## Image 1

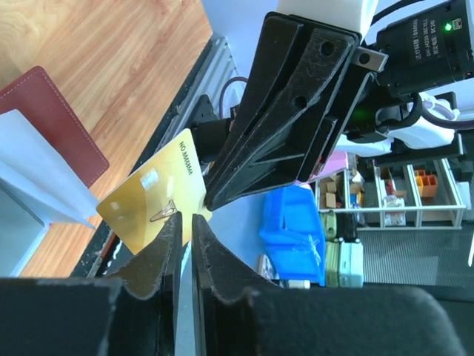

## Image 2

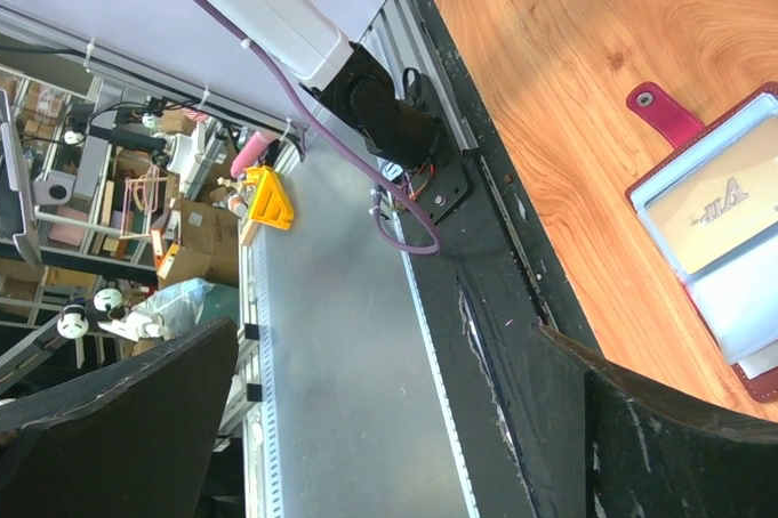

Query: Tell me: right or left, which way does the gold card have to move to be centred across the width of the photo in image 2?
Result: left
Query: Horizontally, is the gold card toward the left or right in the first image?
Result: left
